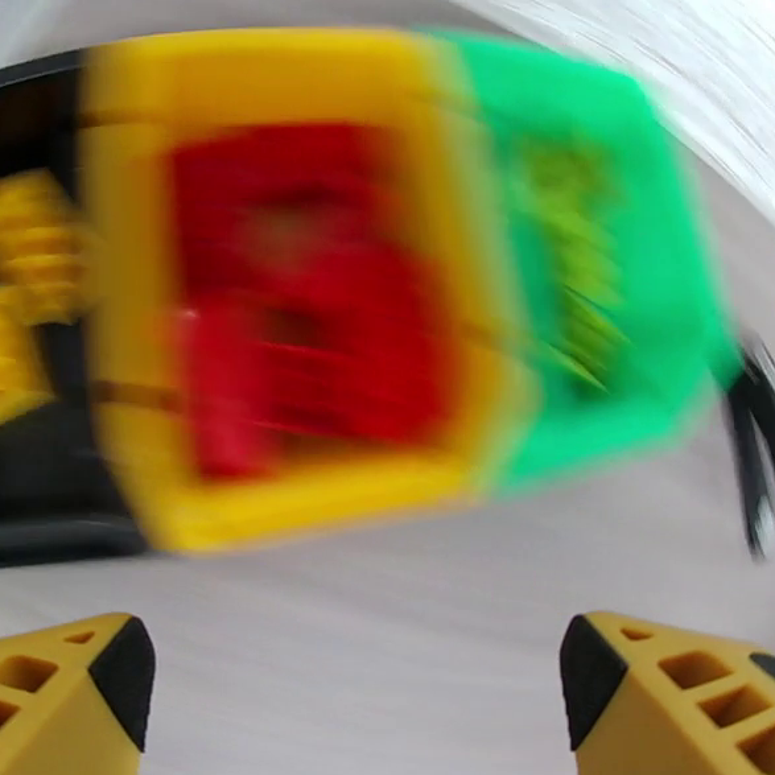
Prompt: Would the green bin at (613, 411) mostly fit inside a crop of the image's right half?
Response: yes

Prompt: Should a centred tool travel towards or away from the right side of the frame to grab the green bin at (613, 411)?
Response: towards

